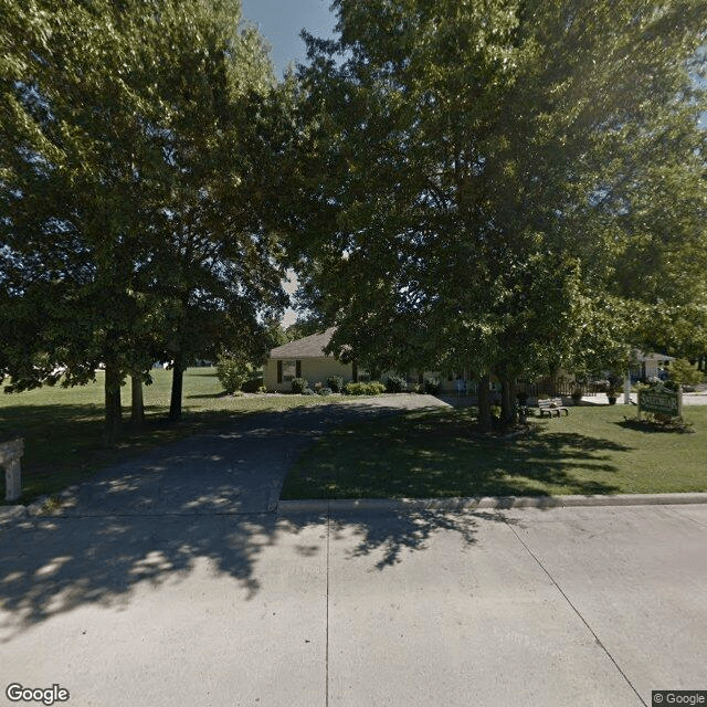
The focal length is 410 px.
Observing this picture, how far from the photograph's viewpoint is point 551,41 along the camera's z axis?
7.98 meters

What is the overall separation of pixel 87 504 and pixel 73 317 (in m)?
3.67

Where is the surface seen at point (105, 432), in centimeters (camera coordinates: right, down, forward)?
(-668, 213, 1095)

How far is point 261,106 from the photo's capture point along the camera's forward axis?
10188mm

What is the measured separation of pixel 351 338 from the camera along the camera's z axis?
36.0ft

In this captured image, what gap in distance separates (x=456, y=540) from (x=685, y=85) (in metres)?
10.9

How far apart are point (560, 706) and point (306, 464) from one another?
6.32 metres

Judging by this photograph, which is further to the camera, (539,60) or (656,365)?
(656,365)

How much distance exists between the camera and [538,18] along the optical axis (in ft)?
25.1

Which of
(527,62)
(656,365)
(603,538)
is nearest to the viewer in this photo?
(603,538)

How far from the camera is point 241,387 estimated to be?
27766 mm

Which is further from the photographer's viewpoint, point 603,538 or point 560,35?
point 560,35

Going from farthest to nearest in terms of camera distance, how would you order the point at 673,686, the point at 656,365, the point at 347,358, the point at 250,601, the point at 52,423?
the point at 656,365 → the point at 52,423 → the point at 347,358 → the point at 250,601 → the point at 673,686

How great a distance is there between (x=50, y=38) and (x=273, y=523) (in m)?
9.12

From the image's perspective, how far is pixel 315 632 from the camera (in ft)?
11.6

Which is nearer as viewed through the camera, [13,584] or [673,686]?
[673,686]

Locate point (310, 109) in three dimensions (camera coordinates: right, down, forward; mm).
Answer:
(-1070, -6130, 10227)

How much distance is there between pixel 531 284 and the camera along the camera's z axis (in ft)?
25.8

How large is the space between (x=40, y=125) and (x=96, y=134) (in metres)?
1.21

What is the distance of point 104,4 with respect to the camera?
775 cm

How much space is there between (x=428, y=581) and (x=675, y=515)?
4.24 metres

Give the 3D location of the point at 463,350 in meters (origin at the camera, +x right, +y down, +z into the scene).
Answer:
(2.09, -0.05, 7.73)

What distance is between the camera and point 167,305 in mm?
8453
